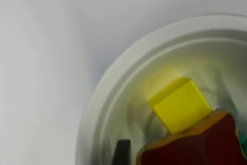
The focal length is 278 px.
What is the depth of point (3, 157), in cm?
20.5
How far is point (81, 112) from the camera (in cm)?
20.5
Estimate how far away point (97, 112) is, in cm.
14.4
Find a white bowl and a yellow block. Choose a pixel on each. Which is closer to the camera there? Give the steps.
White bowl: at (215, 22), depth: about 13.8 cm
Yellow block: at (180, 104), depth: about 18.3 cm
Comparison: 13.8 < 18.3
Closer to the camera: white bowl
